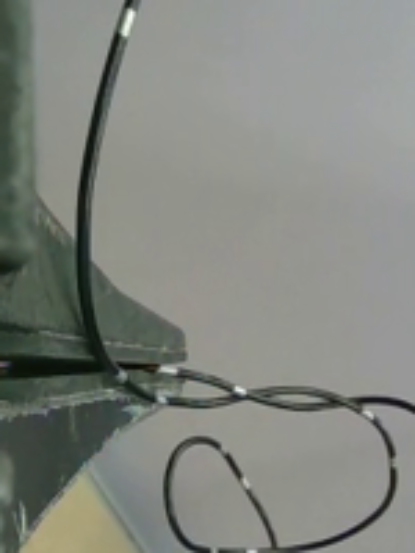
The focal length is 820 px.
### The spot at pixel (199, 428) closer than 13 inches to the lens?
no

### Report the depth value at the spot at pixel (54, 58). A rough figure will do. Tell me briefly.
Its depth is about 29 inches.

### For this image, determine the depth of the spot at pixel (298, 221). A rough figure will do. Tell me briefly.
Roughly 29 inches.

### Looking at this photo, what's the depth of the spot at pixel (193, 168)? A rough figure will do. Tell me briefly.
Depth: 29 inches.

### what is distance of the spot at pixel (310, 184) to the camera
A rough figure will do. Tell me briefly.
Depth: 28 inches.

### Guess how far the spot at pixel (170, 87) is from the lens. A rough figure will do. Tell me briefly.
The depth is 28 inches.

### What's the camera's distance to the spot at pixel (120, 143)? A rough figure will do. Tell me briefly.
Estimated at 30 inches.

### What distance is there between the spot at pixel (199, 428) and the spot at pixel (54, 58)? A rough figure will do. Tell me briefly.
Best guess: 15 inches.

